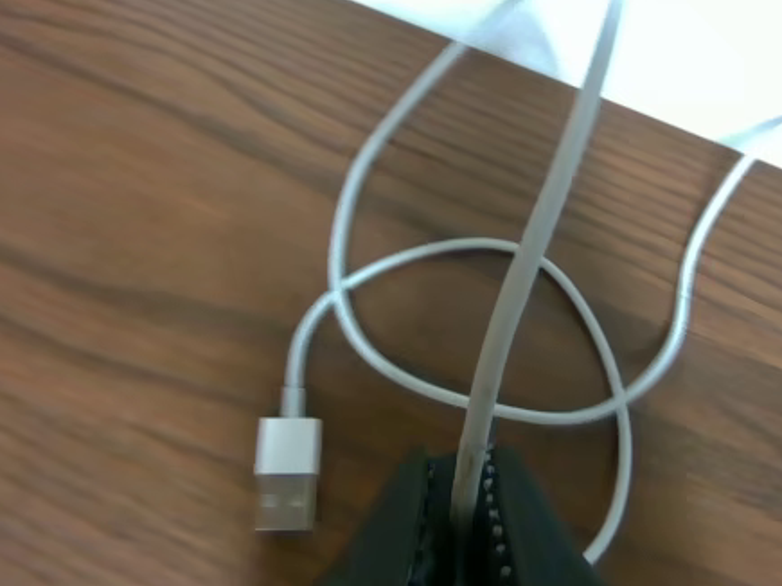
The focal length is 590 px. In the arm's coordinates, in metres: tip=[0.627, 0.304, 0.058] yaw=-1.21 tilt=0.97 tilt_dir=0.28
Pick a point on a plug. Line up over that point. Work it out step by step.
Plug: pixel (286, 468)
Spot straight below the gripper: (429, 517)
Offset right in the image: about -0.036 m
Offset up in the image: about 0.010 m
Image right, in the arm's axes = (cos(yaw), sin(yaw)) = (cos(-1.21), sin(-1.21)) = (0.353, -0.936)
Image up, in the arm's axes = (-sin(yaw), cos(yaw)) = (0.936, 0.353)
Move = offset right * image right + offset up * image up = -0.036 * (0.353, -0.936) + 0.010 * (0.936, 0.353) = (-0.003, 0.037) m
New position = tip + move = (0.627, 0.304) + (-0.003, 0.037) = (0.624, 0.341) m
Distance to move = sqrt((-0.003)^2 + 0.037^2) = 0.037 m
Lined up before moving (within 0.02 m)? 0.037 >= 0.02, so no
